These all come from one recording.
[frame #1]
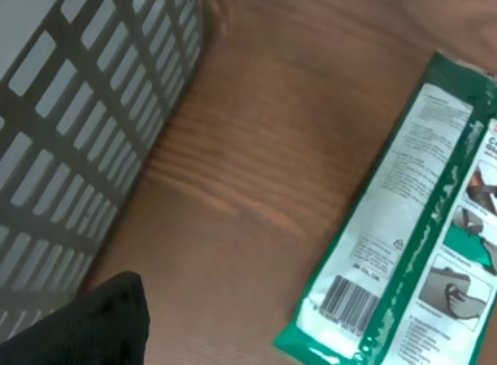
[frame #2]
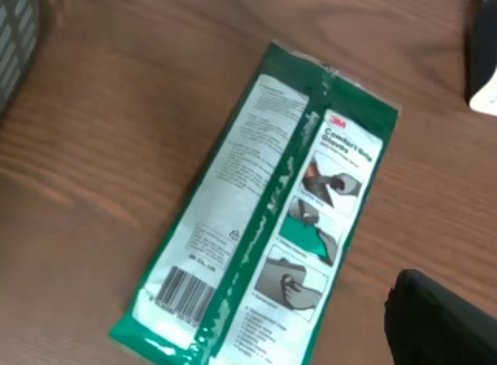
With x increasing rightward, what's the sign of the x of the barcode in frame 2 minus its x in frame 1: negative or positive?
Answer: negative
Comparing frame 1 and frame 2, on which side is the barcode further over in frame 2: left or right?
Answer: left
